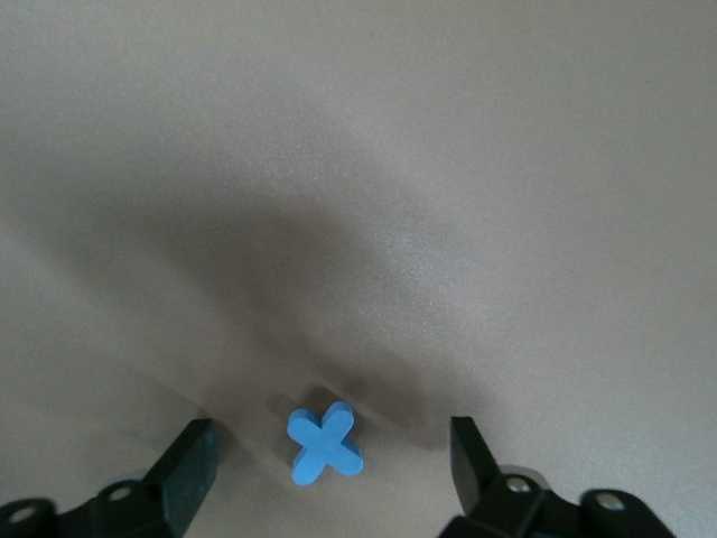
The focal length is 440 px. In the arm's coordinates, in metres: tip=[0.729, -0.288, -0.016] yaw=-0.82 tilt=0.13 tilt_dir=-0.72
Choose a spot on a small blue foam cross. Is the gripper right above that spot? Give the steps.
Small blue foam cross: pixel (325, 442)
Going straight down, the gripper lands at: (332, 428)
Offset right in the image: about -0.003 m
Offset up in the image: about 0.004 m
Image right, in the arm's axes = (cos(yaw), sin(yaw)) = (cos(-0.82), sin(-0.82)) = (0.682, -0.731)
Image up, in the arm's axes = (-sin(yaw), cos(yaw)) = (0.731, 0.682)
Move = offset right * image right + offset up * image up = -0.003 * (0.682, -0.731) + 0.004 * (0.731, 0.682) = (0.001, 0.005) m
Goal = tip + move = (0.729, -0.288) + (0.001, 0.005) = (0.730, -0.283) m
Distance to move = sqrt(0.001^2 + 0.005^2) = 0.005 m
Lined up (within 0.02 m)? 0.005 < 0.02, so yes
